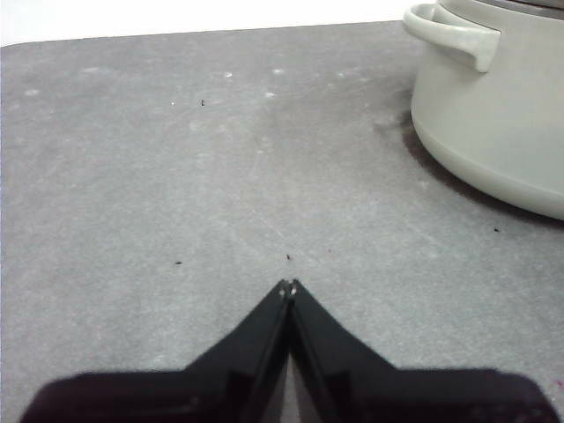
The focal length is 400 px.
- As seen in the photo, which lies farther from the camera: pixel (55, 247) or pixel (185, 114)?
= pixel (185, 114)
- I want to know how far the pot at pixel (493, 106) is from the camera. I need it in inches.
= 9.9
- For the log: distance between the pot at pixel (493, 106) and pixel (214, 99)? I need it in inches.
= 11.7
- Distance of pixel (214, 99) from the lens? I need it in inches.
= 17.7
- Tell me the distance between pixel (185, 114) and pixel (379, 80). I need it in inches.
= 9.1
